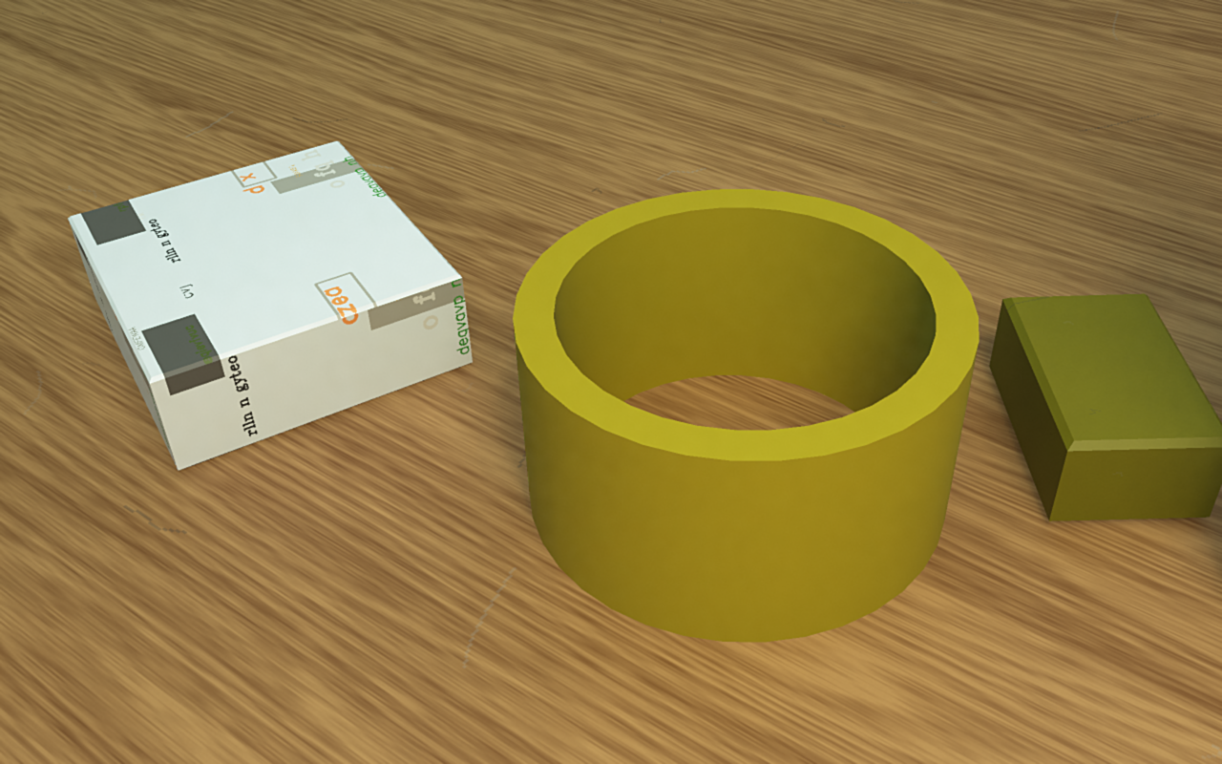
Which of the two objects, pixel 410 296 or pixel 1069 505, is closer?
pixel 1069 505

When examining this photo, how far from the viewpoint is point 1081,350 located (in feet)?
0.923

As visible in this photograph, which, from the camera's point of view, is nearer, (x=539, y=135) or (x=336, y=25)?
(x=539, y=135)

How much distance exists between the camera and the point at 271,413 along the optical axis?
11.69 inches

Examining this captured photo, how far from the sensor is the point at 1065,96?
42.6cm

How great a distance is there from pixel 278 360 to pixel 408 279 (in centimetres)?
3.6

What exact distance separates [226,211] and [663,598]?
0.163 metres

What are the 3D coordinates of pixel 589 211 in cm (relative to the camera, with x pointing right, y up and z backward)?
(-0.6, 5.1, -37.7)

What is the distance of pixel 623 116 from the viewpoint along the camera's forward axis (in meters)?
0.423

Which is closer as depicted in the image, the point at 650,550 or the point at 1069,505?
the point at 650,550

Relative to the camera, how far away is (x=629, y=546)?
242mm

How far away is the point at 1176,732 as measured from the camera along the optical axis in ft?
0.757

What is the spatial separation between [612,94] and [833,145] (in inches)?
3.19

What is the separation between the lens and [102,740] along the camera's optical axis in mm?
236

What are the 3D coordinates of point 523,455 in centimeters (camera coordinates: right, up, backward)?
(-2.0, -1.7, -29.4)

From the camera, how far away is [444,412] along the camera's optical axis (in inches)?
12.08

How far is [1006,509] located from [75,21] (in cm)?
40.7

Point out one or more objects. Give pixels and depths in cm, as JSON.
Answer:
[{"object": "block", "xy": [1106, 409], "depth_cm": 26.6}, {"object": "box", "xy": [270, 299], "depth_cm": 29.8}]
